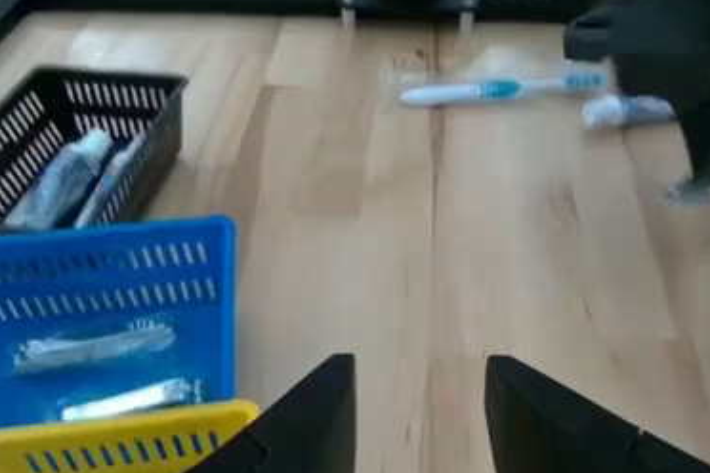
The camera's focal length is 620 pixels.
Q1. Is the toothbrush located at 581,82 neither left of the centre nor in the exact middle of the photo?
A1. yes

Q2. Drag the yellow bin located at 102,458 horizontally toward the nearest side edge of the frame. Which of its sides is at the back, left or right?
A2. right

